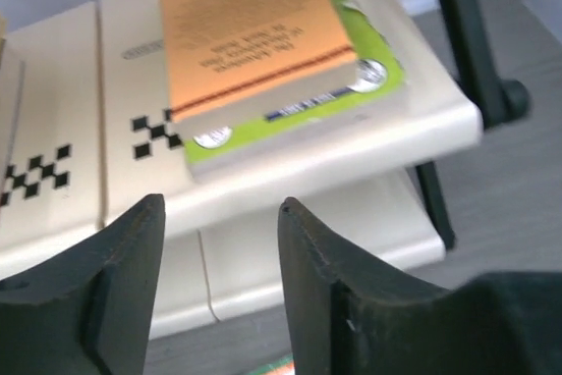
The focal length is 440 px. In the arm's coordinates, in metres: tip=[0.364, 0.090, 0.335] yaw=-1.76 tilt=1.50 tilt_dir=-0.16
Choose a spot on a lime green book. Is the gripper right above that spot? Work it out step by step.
Lime green book: pixel (310, 118)
Going straight down, the gripper lands at: (276, 292)
Error right in the image ≈ 0.031 m
Error up in the image ≈ 0.083 m
Image right, in the arm's axes = (cos(yaw), sin(yaw)) = (cos(-1.76), sin(-1.76)) = (-0.188, -0.982)
Image up, in the arm's axes = (-sin(yaw), cos(yaw)) = (0.982, -0.188)
Move = error right * image right + error up * image up = 0.031 * (-0.188, -0.982) + 0.083 * (0.982, -0.188) = (0.076, -0.046) m
Target = tip + move = (0.364, 0.090) + (0.076, -0.046) = (0.440, 0.044) m
Distance to move = sqrt(0.076^2 + (-0.046)^2) = 0.089 m
Lined up (within 0.02 m)? 0.089 >= 0.02, so no
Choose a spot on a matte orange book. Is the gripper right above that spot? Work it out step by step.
Matte orange book: pixel (259, 47)
Going straight down, the gripper lands at: (276, 292)
Error right in the image ≈ 0.009 m (measured parallel to the ground, though from here the point appears left of the landing spot)
Error up in the image ≈ 0.124 m
Image right, in the arm's axes = (cos(yaw), sin(yaw)) = (cos(-1.76), sin(-1.76)) = (-0.188, -0.982)
Image up, in the arm's axes = (-sin(yaw), cos(yaw)) = (0.982, -0.188)
Move = error right * image right + error up * image up = 0.009 * (-0.188, -0.982) + 0.124 * (0.982, -0.188) = (0.120, -0.032) m
Target = tip + move = (0.364, 0.090) + (0.120, -0.032) = (0.484, 0.058) m
Distance to move = sqrt(0.120^2 + (-0.032)^2) = 0.124 m
Lined up (within 0.02 m)? 0.124 >= 0.02, so no
